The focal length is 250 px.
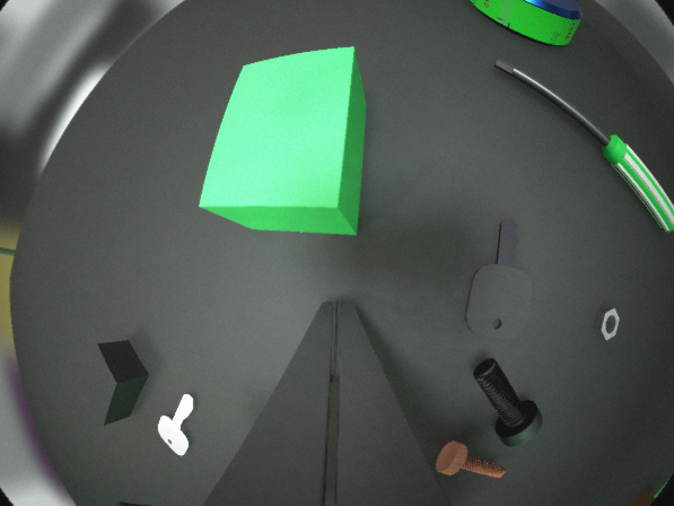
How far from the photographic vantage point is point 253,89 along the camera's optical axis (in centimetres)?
7.6

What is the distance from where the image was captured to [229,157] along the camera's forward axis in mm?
73

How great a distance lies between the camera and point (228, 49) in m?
0.137

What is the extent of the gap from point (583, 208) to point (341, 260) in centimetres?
11.7

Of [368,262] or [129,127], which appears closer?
[368,262]

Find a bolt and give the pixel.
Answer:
(508, 406)

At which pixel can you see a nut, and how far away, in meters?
(601,322), 0.064 meters

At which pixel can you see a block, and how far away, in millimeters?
(291, 146), 69 millimeters

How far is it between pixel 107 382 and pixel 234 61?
0.730 ft

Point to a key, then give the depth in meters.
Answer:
[175, 426], 0.102 meters

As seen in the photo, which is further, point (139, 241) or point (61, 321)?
point (61, 321)

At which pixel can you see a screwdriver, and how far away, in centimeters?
(592,130), 7.0 centimeters

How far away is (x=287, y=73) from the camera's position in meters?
0.074

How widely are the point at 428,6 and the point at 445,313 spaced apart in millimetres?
194

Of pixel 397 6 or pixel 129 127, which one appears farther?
pixel 129 127

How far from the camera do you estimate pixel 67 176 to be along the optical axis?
19.0 cm

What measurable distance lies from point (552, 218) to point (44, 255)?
52.6 cm

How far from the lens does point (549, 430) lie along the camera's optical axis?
6.7 centimetres

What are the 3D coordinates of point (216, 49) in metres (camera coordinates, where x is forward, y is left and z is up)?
(0.141, 0.096, 0.164)

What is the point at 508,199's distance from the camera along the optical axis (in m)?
0.086

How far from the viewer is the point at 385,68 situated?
0.106 metres

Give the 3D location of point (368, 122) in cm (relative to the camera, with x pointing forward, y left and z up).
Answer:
(10.3, -1.4, 5.9)
